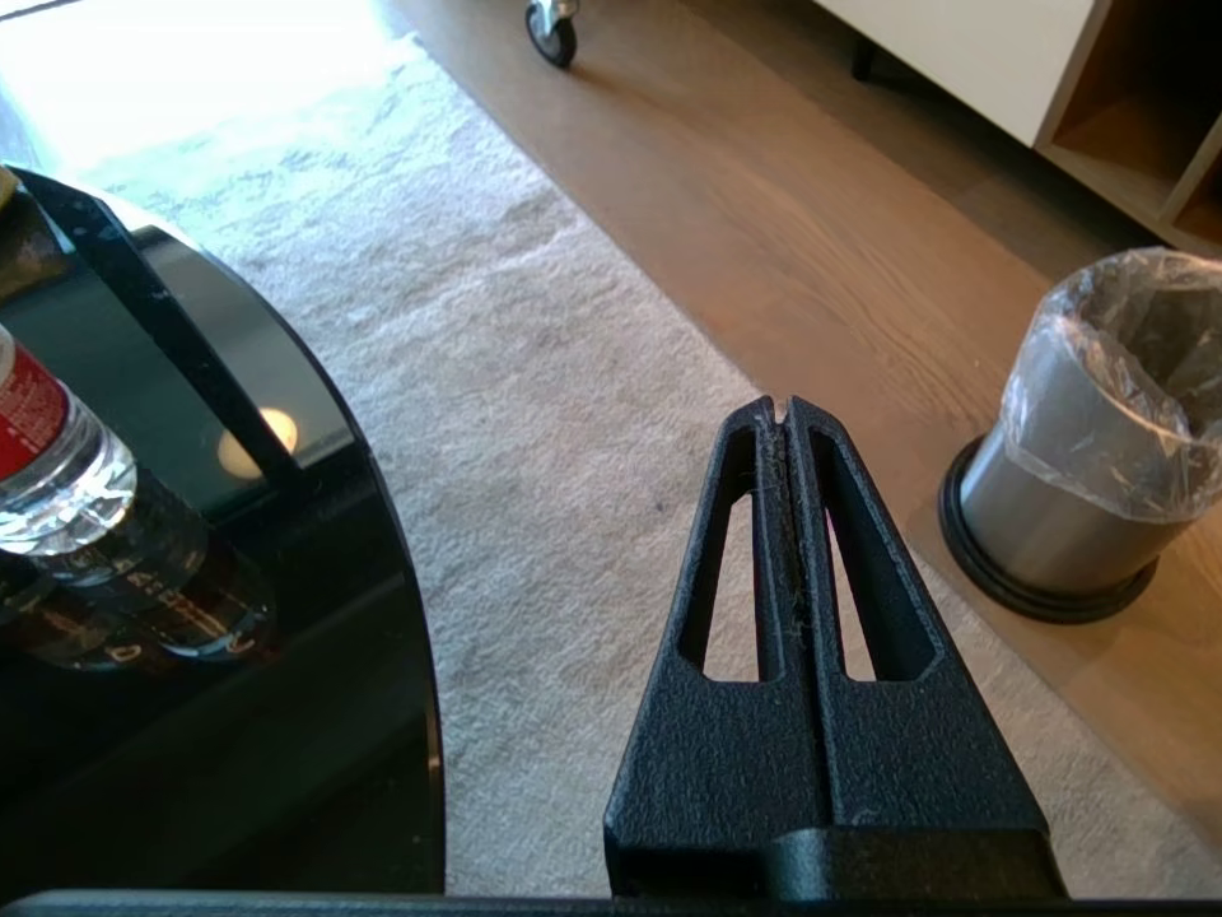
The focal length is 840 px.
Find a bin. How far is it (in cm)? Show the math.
Pixel: (1116, 446)
Edge pixels: (1067, 278), (1202, 514)
Size in the image = sqrt((1202 - 1067)**2 + (514 - 278)**2) = 272 px
Physical size ~ 20.7 cm
Depth = focal length * physical size / size in the image = 840 * 20.7 / 272 = 63.9 cm
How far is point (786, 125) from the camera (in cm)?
125.4
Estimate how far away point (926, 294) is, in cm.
108.1
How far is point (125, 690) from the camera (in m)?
0.347
